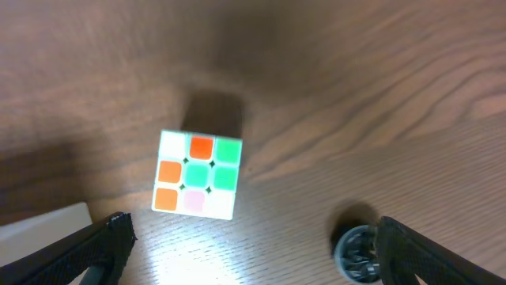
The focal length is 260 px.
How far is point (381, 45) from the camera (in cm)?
24.5
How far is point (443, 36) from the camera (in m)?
0.250
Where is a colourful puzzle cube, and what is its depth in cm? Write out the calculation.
Location: (199, 157)
Edge pixels: (157, 169), (237, 179)
Size in the image = √((237 - 157)² + (179 - 169)²) = 81 px
True size ≈ 5.5 cm
Depth = focal length × true size / size in the image = 260 × 5.5 / 81 = 17.7 cm
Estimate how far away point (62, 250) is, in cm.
6.8
